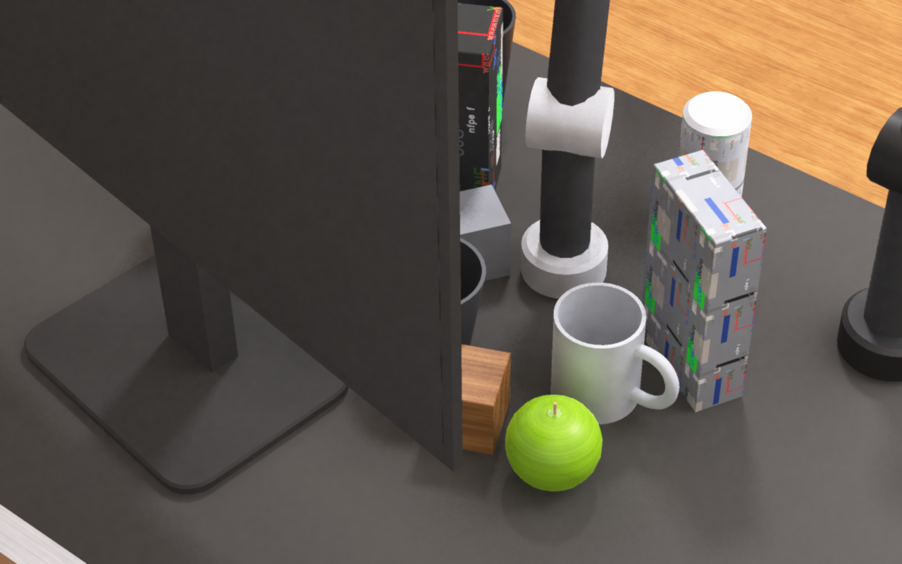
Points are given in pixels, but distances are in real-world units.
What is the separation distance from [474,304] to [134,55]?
1.059 feet

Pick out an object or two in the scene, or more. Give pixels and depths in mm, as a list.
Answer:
- box (701, 278): 1305 mm
- mug (607, 366): 1336 mm

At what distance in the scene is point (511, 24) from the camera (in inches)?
61.66

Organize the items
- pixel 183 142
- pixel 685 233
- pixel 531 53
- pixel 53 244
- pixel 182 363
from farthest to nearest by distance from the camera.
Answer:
pixel 531 53 > pixel 53 244 > pixel 182 363 > pixel 685 233 > pixel 183 142

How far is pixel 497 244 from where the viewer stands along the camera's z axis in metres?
1.467

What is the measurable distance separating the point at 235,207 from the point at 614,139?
0.499m

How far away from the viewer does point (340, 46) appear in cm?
100.9

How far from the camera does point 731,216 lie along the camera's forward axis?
128.6cm

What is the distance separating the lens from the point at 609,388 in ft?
4.441

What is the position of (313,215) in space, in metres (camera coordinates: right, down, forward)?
(-0.084, -0.041, 1.132)

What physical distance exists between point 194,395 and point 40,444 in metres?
0.118

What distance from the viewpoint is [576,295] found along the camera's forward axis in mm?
1370

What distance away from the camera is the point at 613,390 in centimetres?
135.6

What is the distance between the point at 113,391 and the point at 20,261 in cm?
18.1

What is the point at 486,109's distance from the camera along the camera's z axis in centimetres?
146.6

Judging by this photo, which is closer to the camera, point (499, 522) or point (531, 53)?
point (499, 522)

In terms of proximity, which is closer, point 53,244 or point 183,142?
point 183,142

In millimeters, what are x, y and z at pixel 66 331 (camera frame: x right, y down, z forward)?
(-298, 39, 1441)
